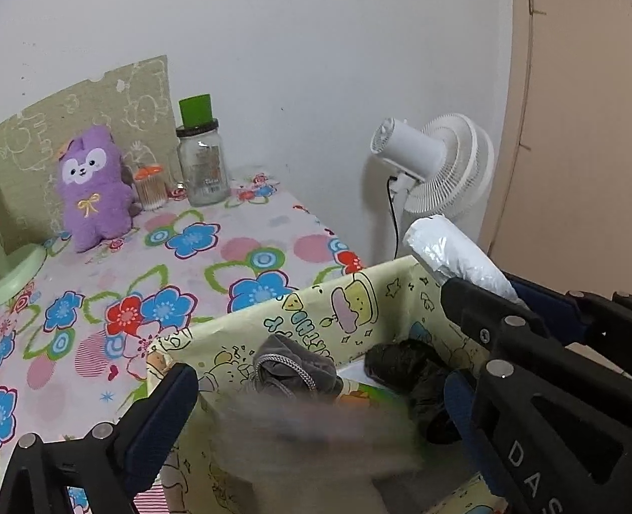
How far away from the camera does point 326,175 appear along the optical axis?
2.484 feet

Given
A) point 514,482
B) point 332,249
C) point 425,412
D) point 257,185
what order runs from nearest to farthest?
point 514,482 < point 425,412 < point 332,249 < point 257,185

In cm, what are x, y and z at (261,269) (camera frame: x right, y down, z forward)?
(-6.4, 1.4, 35.8)

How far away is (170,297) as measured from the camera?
0.32 meters

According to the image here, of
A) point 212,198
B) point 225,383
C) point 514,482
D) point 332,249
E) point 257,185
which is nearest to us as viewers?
point 514,482

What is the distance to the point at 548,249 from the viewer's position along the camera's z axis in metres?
0.86

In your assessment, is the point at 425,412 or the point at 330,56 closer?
the point at 425,412

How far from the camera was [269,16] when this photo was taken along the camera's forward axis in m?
0.48

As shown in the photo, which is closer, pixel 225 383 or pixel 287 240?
pixel 225 383

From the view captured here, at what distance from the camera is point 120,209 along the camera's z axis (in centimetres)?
43.9

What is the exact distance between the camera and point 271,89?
581 millimetres

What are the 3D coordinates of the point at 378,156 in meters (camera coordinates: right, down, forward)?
(0.136, -0.221, 0.642)

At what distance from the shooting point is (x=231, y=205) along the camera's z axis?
50.1 cm

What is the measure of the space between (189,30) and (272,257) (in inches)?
18.80

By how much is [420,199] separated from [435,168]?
8.2 centimetres

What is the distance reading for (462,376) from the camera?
8.4 cm

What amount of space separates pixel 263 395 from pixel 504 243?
1204 mm

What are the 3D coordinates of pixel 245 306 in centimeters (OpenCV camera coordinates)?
(-7.3, 5.1, 31.1)

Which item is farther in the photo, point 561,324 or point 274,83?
point 274,83

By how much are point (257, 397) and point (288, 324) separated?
0.05 meters

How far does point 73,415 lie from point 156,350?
17.9cm

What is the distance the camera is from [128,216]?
45.7 cm

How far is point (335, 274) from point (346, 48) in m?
0.56
